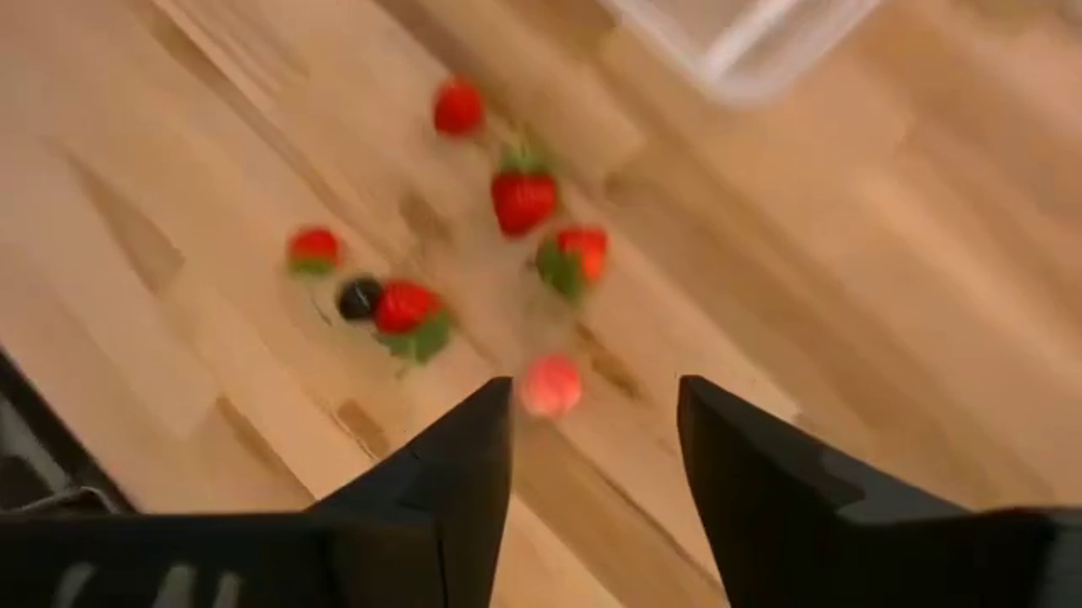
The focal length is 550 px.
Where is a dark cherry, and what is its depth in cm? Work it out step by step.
Location: (362, 289)
Edge pixels: (348, 320), (368, 275)
Size in the image = √((368 − 348)² + (320 − 275)²) = 49 px
True size ≈ 2.5 cm
Depth = focal length × true size ÷ size in the image = 550 × 2.5 ÷ 49 = 28.1 cm
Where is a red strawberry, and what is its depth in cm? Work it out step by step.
Location: (460, 103)
Edge pixels: (459, 78), (459, 135)
Size in the image = 135 − 78 = 57 px
True size ≈ 2.8 cm
Depth = focal length × true size ÷ size in the image = 550 × 2.8 ÷ 57 = 27.0 cm
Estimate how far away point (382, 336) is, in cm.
26.9
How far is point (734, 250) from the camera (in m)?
0.262
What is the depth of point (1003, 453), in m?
0.242
